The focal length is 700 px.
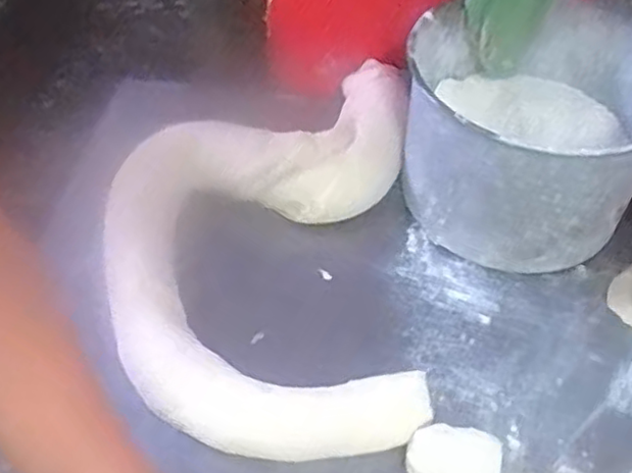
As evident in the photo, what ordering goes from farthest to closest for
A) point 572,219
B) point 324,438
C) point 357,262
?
point 357,262
point 572,219
point 324,438

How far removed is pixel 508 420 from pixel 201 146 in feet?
1.104

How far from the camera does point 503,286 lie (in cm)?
56.6

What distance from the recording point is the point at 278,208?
60.7cm

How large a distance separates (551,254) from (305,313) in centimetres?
20.2

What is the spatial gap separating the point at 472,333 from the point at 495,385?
0.047m

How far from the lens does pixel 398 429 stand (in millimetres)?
467

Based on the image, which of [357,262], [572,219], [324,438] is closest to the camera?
[324,438]

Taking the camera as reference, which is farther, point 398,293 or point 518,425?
point 398,293

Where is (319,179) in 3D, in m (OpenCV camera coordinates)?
(0.003, -0.047, 0.589)

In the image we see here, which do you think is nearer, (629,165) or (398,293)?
(629,165)

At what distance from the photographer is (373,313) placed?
1.820 feet

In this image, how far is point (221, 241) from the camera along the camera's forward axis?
0.583 metres

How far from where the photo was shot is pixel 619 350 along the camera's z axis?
0.531 m

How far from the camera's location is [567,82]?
25.18 inches

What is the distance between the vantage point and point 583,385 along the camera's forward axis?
510 mm

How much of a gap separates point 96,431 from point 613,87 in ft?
1.638

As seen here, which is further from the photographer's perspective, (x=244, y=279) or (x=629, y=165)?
(x=244, y=279)

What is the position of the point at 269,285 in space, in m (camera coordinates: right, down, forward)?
(-0.037, 0.040, 0.571)

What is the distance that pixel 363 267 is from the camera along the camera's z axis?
585 mm

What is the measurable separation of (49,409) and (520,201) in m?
0.344

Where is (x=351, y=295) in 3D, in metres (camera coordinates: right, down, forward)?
(0.029, 0.048, 0.569)

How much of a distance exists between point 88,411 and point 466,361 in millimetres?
289
